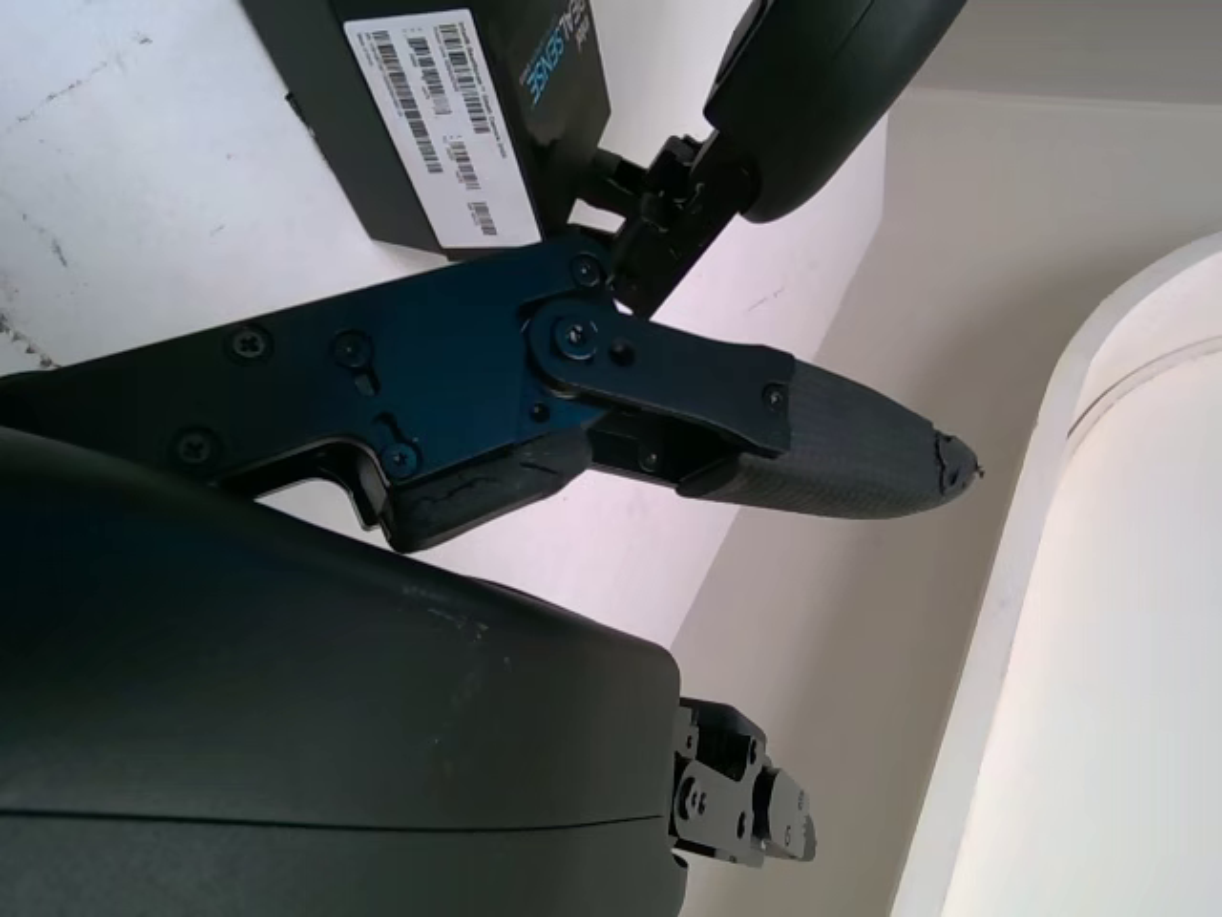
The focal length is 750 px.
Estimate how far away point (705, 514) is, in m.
0.729
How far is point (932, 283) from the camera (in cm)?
123.0
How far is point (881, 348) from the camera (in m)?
1.197
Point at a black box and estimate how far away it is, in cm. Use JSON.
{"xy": [422, 96], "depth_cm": 21.1}
